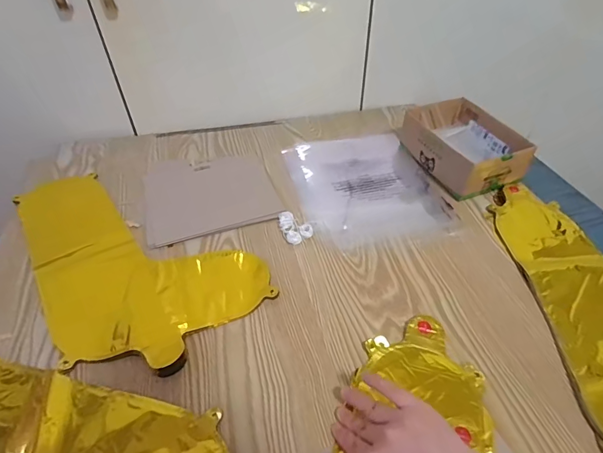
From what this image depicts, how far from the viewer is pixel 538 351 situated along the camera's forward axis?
1.386 ft

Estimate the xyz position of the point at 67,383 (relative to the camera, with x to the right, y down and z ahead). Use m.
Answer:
(-0.243, 0.163, 0.397)

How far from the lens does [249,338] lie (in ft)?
1.429

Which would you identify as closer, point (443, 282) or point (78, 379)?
point (78, 379)

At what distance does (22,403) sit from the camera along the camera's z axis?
38.0 centimetres

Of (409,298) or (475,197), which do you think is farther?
(475,197)

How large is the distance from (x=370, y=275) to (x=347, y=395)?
172 millimetres

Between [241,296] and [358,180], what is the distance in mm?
291

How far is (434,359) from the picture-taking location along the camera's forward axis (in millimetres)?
412

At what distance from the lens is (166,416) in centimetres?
37.2

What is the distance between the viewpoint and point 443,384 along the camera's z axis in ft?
1.288

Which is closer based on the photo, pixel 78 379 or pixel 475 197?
pixel 78 379

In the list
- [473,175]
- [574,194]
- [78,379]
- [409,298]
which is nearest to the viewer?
[78,379]

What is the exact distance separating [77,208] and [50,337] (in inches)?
8.67

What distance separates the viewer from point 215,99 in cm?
74.0

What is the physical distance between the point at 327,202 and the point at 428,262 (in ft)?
0.584

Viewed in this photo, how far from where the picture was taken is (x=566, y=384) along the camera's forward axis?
0.396m

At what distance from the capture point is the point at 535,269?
1.632ft

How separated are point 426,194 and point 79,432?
54.3 cm

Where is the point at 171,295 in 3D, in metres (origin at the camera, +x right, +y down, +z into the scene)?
(-0.160, 0.085, 0.473)

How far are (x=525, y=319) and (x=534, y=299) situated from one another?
35mm

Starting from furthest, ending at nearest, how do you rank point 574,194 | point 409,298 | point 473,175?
point 574,194 → point 473,175 → point 409,298

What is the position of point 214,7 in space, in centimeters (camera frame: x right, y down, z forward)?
(-14.6, -36.6, 64.2)
